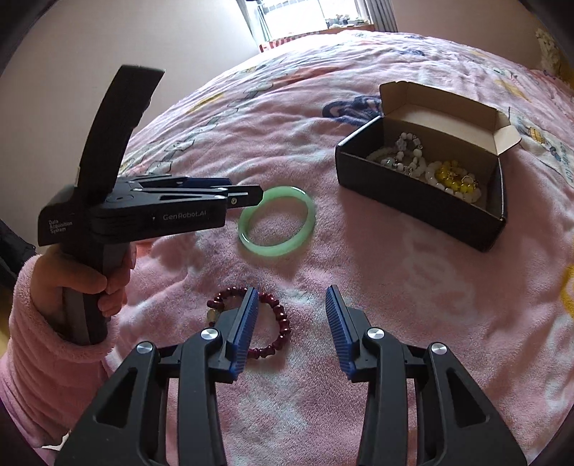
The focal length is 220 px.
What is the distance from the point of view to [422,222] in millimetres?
154

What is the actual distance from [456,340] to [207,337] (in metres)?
0.143

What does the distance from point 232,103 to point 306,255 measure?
448 millimetres

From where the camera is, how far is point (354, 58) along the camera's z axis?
1.490 ft

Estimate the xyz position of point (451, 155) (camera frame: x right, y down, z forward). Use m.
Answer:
(0.170, -0.085, 0.175)

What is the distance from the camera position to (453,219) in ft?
0.423

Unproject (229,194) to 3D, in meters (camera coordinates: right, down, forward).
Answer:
(-0.046, -0.032, 0.162)

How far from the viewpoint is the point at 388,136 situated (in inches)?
8.59

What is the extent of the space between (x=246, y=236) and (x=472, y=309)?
198 mm

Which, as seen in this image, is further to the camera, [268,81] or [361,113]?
[268,81]

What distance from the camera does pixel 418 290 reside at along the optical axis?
4.99 inches

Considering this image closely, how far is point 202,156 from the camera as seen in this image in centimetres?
31.9

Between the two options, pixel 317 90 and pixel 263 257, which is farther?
pixel 317 90

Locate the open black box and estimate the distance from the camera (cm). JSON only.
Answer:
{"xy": [423, 212], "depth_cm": 14.8}

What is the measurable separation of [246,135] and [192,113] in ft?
1.006

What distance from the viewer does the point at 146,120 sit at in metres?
1.233

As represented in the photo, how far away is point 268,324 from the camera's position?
0.485ft

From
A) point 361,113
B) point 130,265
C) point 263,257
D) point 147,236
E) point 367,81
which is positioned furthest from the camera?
point 367,81

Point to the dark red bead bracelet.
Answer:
(276, 323)
